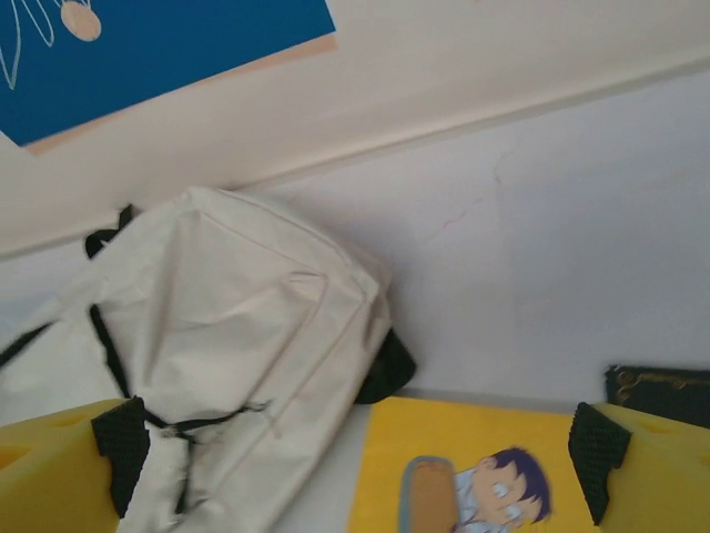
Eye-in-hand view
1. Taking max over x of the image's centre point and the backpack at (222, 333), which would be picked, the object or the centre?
the centre
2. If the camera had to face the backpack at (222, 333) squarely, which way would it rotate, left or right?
left
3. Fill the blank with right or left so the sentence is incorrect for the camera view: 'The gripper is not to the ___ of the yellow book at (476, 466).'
left
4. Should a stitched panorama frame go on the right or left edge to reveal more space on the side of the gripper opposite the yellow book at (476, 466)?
left
